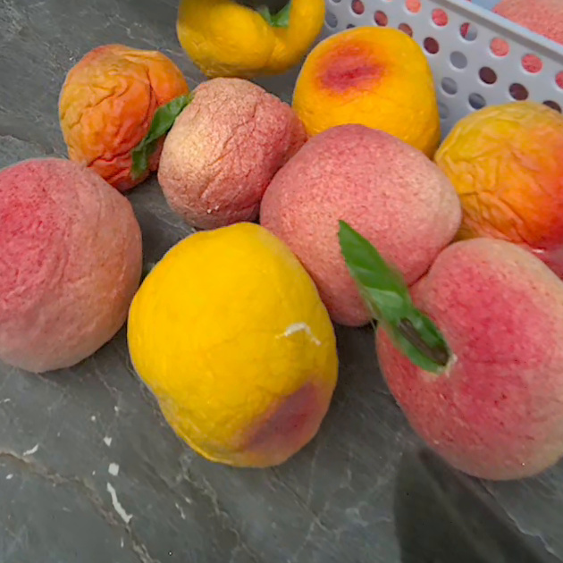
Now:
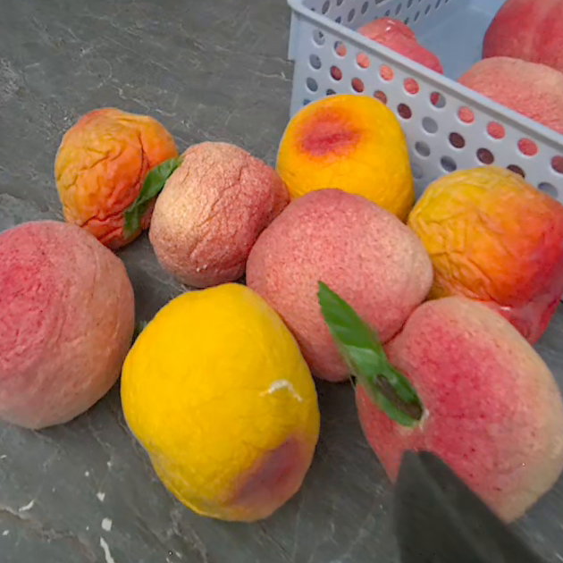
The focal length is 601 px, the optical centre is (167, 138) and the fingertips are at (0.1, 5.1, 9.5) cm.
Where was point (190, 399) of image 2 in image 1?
[201, 341]
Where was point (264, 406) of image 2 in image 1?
[280, 350]
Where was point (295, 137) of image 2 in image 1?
[313, 72]
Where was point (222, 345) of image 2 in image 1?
[234, 286]
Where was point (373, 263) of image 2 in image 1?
[399, 201]
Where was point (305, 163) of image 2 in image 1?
[324, 100]
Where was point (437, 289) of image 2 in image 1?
[465, 230]
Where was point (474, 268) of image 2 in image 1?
[506, 208]
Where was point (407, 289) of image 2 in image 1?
[434, 229]
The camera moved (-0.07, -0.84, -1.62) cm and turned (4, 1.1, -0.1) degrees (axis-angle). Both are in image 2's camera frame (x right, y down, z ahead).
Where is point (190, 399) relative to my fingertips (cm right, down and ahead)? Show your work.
Same point in image 1: (201, 341)
Lens distortion: small, but non-square pixels can throw off triangulation
Depth by eye ~ 18.9 cm
Right of the camera ~ 0.7 cm
Down from the camera ~ 7.7 cm
From the fingertips = (right, down, depth) - fingertips = (0.7, 7.7, 18.9) - (0.1, 5.1, 9.5) = (0.6, 2.6, 9.4) cm
Between the fingers? no
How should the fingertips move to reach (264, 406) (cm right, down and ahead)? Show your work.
Same point in image 1: (280, 350)
Lens distortion: small
Without the rotation = (280, 350) rotated by (-4, -1.1, 0.1) degrees = (271, 398)
Parallax in y = 398 - 406 = -8 px, too small to triangulate
Depth by eye ~ 18.9 cm
Right of the camera ~ 3.1 cm
Down from the camera ~ 7.9 cm
From the fingertips = (right, down, depth) - fingertips = (3.1, 7.9, 18.9) - (0.1, 5.1, 9.5) = (3.0, 2.8, 9.4) cm
Between the fingers? no
